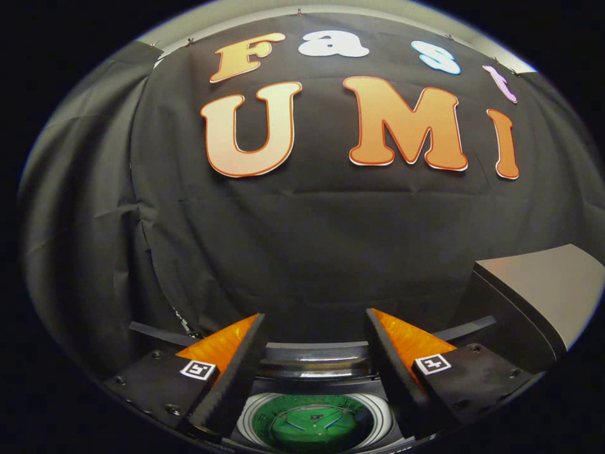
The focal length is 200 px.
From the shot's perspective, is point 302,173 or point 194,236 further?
point 194,236

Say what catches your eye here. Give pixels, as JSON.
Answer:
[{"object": "green garment", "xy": [314, 425]}, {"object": "washing machine", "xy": [315, 362]}, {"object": "pale flat panel", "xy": [542, 284]}]

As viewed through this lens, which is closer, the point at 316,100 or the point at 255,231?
the point at 316,100

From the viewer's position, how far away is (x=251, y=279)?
2.111ft

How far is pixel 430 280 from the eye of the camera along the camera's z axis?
1.785 ft

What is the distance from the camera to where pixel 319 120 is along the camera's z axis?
470mm

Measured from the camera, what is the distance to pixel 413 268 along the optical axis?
21.43 inches

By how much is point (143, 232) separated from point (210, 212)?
0.286 m

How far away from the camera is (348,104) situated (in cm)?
44.4

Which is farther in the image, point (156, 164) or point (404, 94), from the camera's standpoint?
point (156, 164)

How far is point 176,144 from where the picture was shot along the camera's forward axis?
0.545 metres

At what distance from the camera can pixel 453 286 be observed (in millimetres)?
534

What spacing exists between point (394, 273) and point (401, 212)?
0.218m

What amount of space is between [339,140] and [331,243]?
1.057 feet

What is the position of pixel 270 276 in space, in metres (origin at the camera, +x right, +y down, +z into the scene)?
(-0.105, 0.181, 0.627)

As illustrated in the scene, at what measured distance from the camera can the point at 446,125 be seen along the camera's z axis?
0.406 metres

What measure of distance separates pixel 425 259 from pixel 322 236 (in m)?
0.332

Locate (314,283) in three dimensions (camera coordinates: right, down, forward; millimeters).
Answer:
(37, 200, 607)
